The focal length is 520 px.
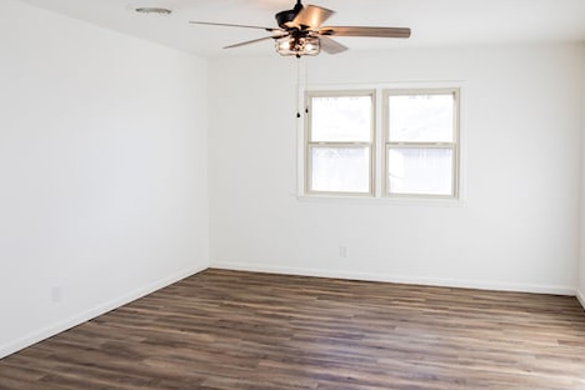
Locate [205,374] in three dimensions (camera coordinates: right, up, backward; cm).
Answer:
(-56, -116, -342)

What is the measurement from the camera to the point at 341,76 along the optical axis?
5.86 meters

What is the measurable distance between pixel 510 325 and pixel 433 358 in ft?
3.57

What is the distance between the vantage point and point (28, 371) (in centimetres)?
348

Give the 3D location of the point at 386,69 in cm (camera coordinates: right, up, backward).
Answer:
(104, 138, -569)

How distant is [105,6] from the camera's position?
392 centimetres

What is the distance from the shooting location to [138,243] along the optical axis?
5245mm

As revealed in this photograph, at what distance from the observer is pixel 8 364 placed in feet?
11.9

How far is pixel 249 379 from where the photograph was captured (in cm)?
334

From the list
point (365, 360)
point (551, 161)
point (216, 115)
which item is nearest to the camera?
point (365, 360)

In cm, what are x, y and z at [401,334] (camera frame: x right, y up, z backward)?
(87, -110, -414)

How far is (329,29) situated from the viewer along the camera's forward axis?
11.2ft

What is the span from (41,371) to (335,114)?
3.93m

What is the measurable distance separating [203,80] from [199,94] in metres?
0.19

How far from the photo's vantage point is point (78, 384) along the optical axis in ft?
10.8

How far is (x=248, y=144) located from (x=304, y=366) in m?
3.32

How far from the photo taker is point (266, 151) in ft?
20.3

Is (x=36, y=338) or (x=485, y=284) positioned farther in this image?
(x=485, y=284)

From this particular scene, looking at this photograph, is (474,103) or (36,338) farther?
(474,103)

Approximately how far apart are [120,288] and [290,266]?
2001mm

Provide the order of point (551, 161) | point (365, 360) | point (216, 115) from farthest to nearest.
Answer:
point (216, 115)
point (551, 161)
point (365, 360)

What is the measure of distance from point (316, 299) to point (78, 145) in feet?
8.56

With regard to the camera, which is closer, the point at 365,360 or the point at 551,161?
the point at 365,360
